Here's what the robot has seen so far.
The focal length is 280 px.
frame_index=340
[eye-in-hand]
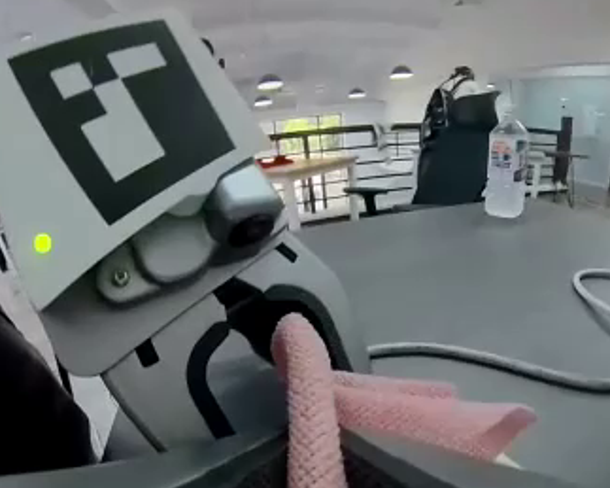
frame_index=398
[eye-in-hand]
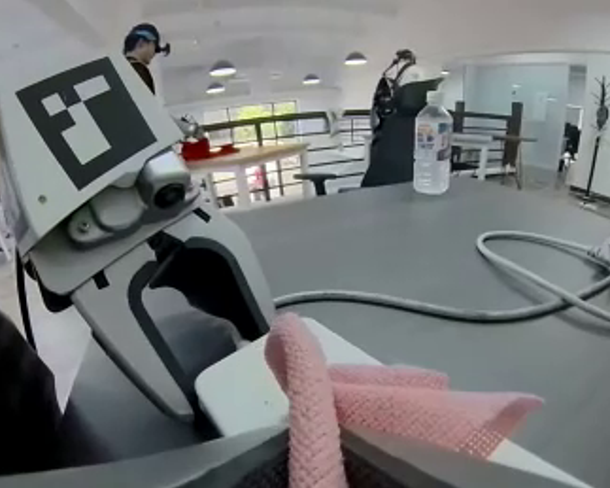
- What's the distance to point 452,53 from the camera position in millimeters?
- about 4581 mm
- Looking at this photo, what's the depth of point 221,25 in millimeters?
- about 4461 mm
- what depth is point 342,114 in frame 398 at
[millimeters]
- about 3162 mm
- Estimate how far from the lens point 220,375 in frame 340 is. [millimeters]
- about 194 mm
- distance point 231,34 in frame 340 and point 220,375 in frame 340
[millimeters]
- about 6050 mm
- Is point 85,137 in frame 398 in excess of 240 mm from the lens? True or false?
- false
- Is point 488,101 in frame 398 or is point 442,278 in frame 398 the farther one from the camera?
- point 488,101 in frame 398
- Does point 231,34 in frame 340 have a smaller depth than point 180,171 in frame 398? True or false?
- false
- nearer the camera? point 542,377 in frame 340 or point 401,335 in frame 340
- point 542,377 in frame 340
